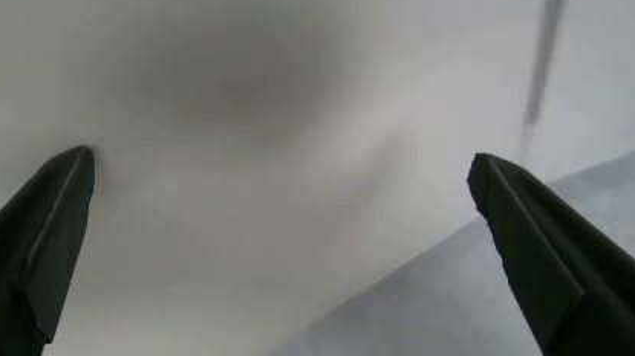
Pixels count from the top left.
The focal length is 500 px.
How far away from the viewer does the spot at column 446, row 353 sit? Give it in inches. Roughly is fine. 23 in
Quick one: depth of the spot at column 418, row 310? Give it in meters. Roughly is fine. 0.60 m
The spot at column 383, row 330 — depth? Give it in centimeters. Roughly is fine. 61 cm
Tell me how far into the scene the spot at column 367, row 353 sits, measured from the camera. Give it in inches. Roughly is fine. 24 in
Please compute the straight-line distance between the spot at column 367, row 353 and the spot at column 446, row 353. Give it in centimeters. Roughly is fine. 9 cm
